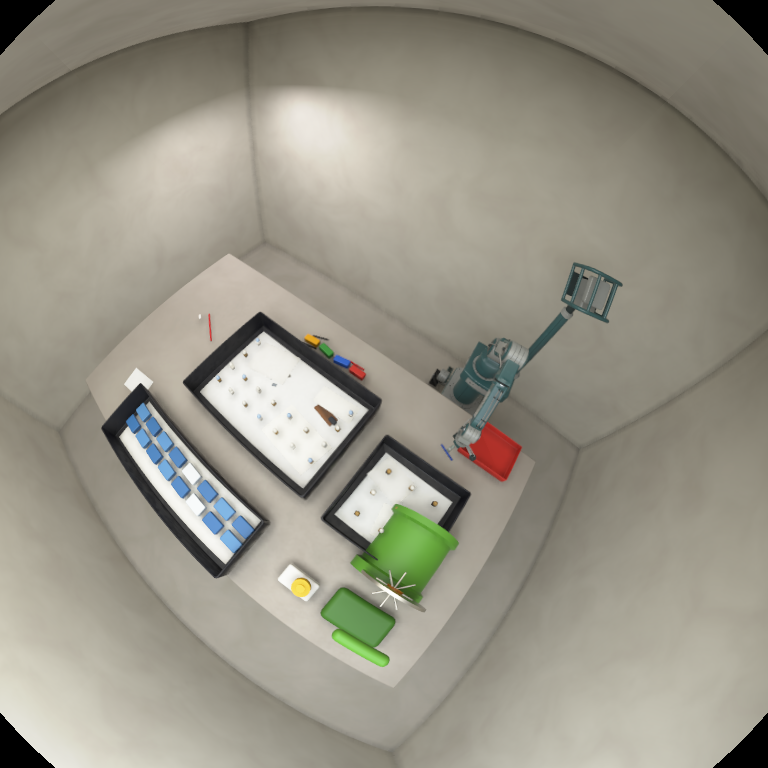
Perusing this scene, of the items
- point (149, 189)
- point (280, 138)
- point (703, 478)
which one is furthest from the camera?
point (280, 138)

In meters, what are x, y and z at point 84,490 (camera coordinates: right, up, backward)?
(-2.539, -0.903, -1.570)

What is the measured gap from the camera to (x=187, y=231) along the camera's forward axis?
2116 millimetres

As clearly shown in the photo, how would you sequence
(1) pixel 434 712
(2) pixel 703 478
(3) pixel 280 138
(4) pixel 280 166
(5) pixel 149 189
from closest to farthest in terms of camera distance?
1. (2) pixel 703 478
2. (1) pixel 434 712
3. (5) pixel 149 189
4. (3) pixel 280 138
5. (4) pixel 280 166

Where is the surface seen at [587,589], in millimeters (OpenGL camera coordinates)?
(1181, -1193, -1203)

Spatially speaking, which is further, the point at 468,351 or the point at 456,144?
the point at 468,351

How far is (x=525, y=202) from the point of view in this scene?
1336 millimetres

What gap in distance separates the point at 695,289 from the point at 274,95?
310.9 cm

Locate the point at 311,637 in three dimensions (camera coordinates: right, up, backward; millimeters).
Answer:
(-316, -1106, -979)

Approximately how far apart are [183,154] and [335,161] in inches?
50.09

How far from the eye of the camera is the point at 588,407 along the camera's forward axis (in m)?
2.043

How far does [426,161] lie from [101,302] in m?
2.703

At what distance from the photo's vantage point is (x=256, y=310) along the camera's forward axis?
1718mm

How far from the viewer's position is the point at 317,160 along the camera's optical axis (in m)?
1.872

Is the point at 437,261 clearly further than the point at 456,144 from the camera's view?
Yes

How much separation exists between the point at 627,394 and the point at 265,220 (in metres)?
3.714

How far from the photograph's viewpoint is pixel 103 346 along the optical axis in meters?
1.923

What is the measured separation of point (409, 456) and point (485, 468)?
0.404 meters

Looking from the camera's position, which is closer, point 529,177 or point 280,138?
point 529,177

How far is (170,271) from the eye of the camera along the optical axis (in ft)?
7.282

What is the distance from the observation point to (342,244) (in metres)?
2.453

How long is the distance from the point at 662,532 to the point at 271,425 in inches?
82.66

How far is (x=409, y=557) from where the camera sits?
1079mm
